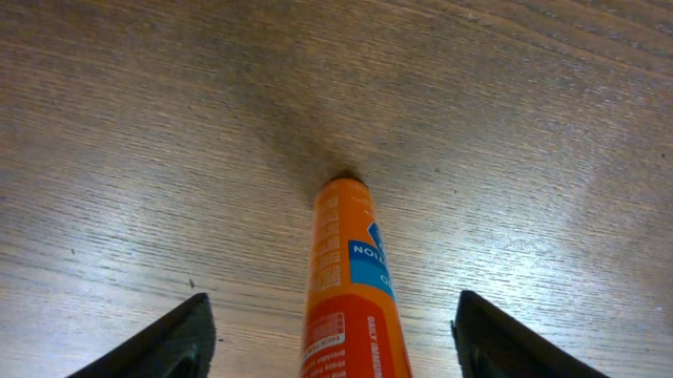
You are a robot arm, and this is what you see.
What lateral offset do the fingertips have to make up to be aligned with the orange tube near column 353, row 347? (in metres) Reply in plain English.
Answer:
The TCP must translate sideways to align with the orange tube near column 353, row 347, by 0.005 metres right.
